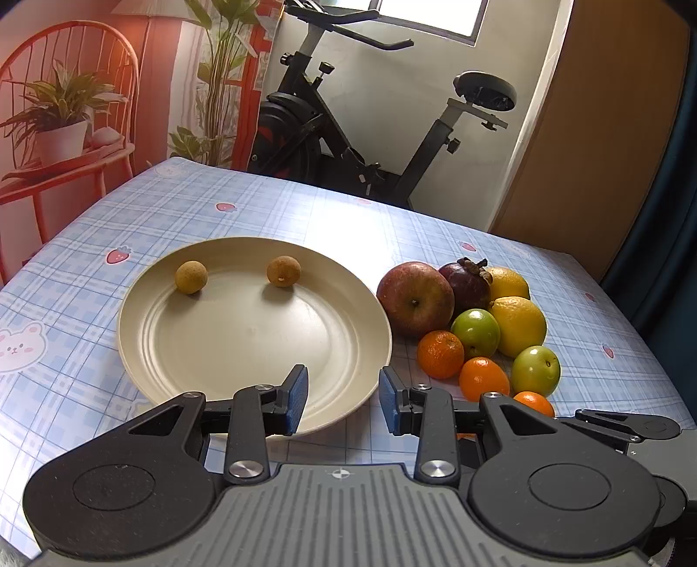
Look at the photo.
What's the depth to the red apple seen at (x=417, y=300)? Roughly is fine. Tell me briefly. Looks like 0.25 m.
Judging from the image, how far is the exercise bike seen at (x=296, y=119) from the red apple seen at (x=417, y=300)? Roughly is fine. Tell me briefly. Around 1.07 m.
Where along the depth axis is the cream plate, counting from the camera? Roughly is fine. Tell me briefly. About 0.22 m from the camera.
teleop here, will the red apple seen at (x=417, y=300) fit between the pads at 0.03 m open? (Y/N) N
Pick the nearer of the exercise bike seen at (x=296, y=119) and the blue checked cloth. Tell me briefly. That's the blue checked cloth.
